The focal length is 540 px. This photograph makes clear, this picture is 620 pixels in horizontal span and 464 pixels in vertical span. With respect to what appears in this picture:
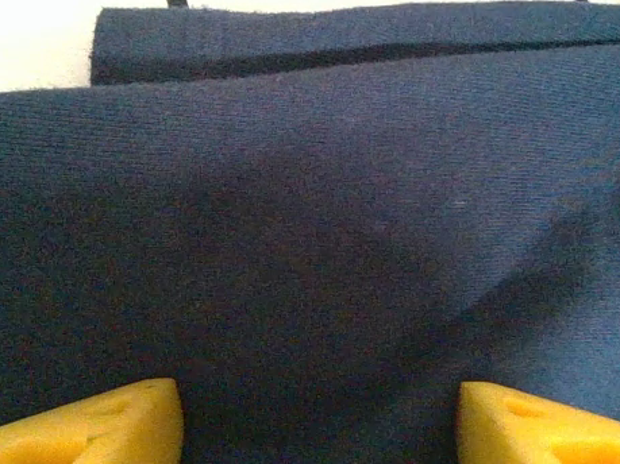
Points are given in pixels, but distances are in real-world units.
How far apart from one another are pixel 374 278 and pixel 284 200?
0.023 m

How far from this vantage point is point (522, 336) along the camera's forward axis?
4.21 inches

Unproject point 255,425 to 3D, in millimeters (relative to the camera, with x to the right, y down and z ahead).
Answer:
(-10, 35, 98)

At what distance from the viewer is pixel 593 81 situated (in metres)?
0.115

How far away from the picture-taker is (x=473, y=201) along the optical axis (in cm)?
10.7

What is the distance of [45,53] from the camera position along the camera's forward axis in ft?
0.325

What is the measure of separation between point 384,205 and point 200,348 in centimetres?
4.3

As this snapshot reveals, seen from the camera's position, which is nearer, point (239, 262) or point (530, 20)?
point (239, 262)

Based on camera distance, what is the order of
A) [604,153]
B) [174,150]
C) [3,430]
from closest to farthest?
[3,430] < [174,150] < [604,153]

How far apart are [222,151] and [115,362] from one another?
0.041 m

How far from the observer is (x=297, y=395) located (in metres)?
0.098

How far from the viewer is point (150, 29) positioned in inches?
3.90

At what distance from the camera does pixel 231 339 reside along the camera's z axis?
9.7 centimetres

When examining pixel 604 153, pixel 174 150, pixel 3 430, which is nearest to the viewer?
pixel 3 430

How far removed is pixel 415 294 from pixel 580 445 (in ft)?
0.127

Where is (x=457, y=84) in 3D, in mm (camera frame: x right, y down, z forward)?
(30, -31, 109)

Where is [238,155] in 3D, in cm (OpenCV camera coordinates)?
(-1.3, -1.4, 9.5)

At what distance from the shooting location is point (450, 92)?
10.9 cm

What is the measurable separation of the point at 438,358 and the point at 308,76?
0.059 m

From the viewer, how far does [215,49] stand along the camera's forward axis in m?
0.101

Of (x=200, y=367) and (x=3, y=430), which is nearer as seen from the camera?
(x=3, y=430)

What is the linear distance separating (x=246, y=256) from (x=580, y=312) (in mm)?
69

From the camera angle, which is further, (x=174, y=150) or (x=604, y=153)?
(x=604, y=153)
